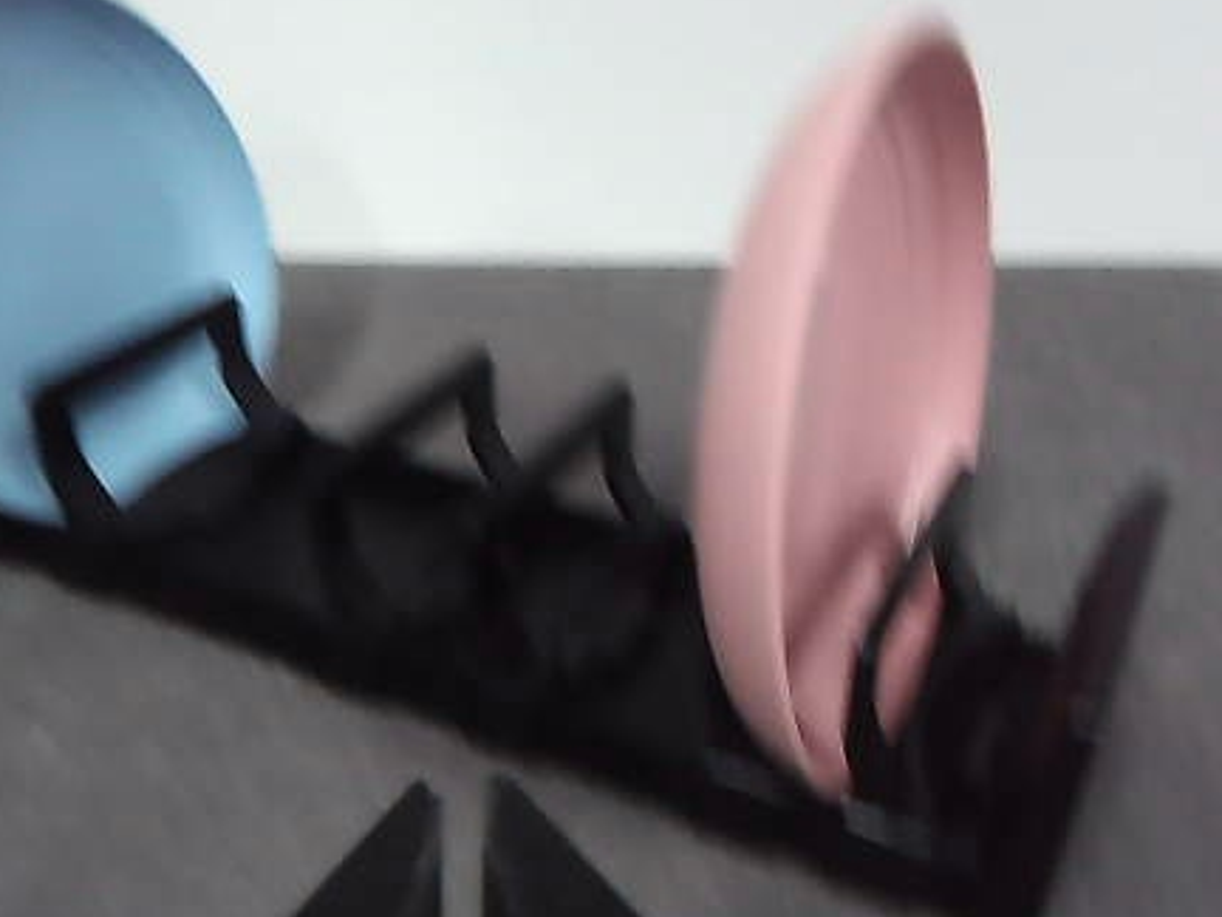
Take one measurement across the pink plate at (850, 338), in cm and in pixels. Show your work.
True size ≈ 16.8 cm
Edges: (801, 770), (884, 36)
Size in the image = √((884 - 801)² + (770 - 36)²) = 739 px
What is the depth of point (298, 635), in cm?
40.6
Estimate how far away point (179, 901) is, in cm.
33.3
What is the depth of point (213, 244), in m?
0.53
